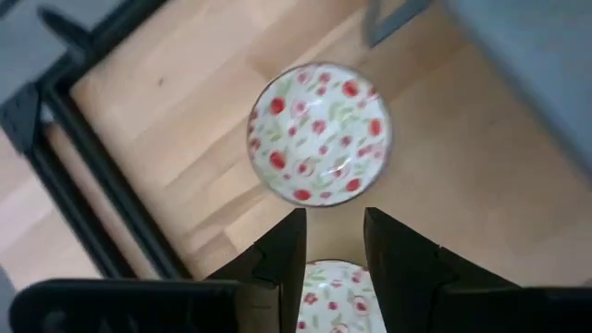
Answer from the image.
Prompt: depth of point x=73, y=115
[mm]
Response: 335 mm

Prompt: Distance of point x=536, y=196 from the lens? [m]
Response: 0.286 m

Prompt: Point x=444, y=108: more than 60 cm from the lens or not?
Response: nope

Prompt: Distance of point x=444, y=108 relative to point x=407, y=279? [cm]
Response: 26.9 cm

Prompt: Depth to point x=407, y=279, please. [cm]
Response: 6.6 cm

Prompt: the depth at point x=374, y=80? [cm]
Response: 30.0 cm

